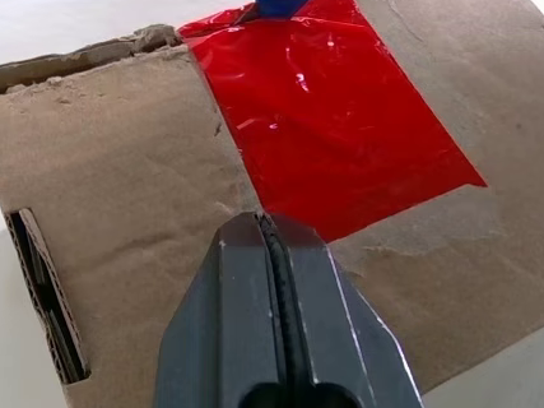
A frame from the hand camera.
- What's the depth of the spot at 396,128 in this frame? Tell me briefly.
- About 5.0 inches.
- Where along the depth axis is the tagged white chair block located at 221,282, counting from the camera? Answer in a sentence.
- I don't see the tagged white chair block anywhere in the frame.
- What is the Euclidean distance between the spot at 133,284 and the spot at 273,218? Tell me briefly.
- Roughly 1.2 inches.
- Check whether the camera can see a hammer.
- no
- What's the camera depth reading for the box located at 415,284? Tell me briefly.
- Roughly 4.3 inches from the viewpoint.
